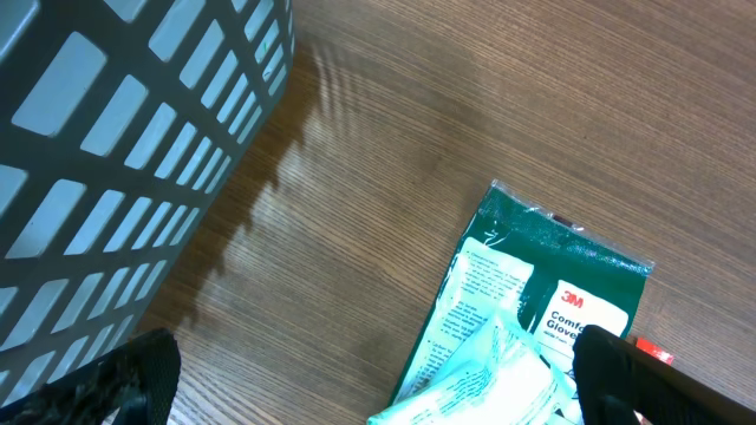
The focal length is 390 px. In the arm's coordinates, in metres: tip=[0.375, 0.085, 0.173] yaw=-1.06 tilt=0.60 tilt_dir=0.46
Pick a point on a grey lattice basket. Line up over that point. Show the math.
Grey lattice basket: pixel (143, 82)
Spot straight below the gripper: (368, 295)
Offset right in the picture ~ -0.074 m
Offset up in the picture ~ 0.077 m
Picture right, in the arm's axes = (cos(yaw), sin(yaw)) = (cos(-1.06), sin(-1.06)) = (0.489, -0.872)
Picture up, in the arm's axes = (-sin(yaw), cos(yaw)) = (0.872, 0.489)
Move = offset right * picture right + offset up * picture up = -0.074 * (0.489, -0.872) + 0.077 * (0.872, 0.489) = (0.031, 0.102) m
Goal = tip + move = (0.375, 0.085) + (0.031, 0.102) = (0.406, 0.187) m
Length of the move = sqrt(0.031**2 + 0.102**2) = 0.107 m
Lined up before moving (within 0.02 m)? 0.107 >= 0.02, so no
